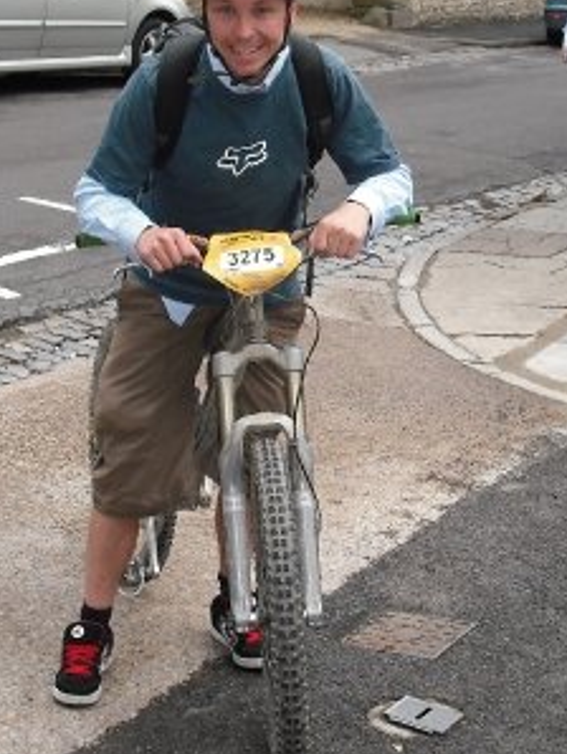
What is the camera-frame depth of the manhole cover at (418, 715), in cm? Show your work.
Edges: (384, 708), (457, 723)
True span parallel to the image plane ≈ 18.9 cm
Apparent span = √((457 - 384)² + (723 - 708)²) = 75 px
Focal length ≈ 1700 px
Distance = focal length · true span / apparent span = 1700 · 18.9 / 75 = 428.4 cm
